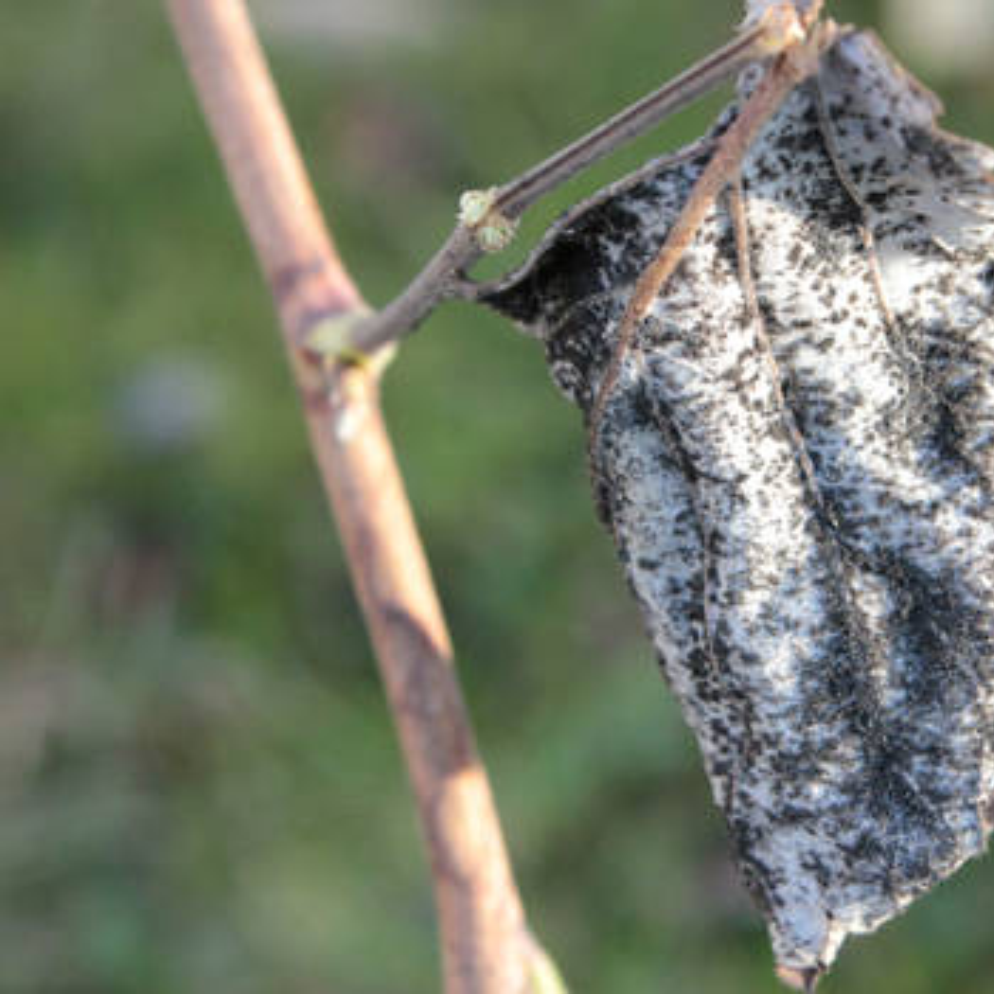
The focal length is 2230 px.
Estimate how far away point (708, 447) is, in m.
0.161
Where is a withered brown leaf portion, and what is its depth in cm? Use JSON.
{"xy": [844, 492], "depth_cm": 16.5}
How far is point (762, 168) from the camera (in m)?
0.154
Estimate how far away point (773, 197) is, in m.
0.155
